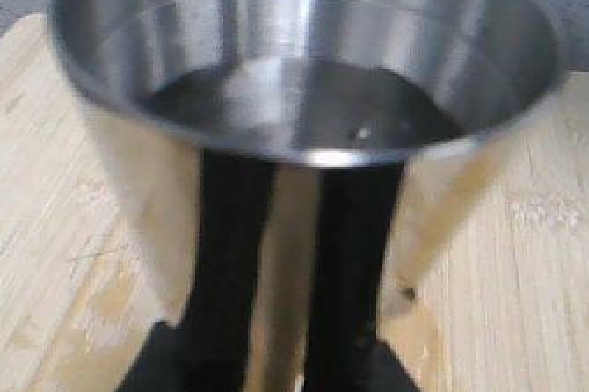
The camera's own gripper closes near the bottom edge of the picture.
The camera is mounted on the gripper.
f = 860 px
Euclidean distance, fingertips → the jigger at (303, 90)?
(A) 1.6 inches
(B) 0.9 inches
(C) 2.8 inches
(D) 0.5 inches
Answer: A
